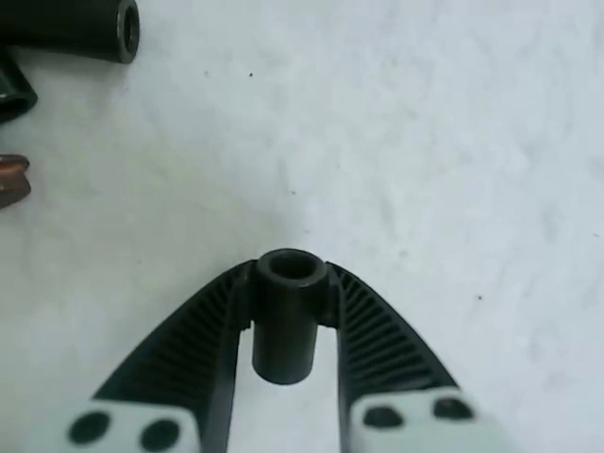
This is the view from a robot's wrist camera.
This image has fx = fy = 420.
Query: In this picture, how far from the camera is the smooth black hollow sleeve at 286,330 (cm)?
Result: 12.1
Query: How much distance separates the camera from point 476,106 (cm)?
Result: 16.1
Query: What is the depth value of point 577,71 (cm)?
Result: 16.5
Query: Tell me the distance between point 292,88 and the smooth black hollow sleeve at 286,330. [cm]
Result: 8.6
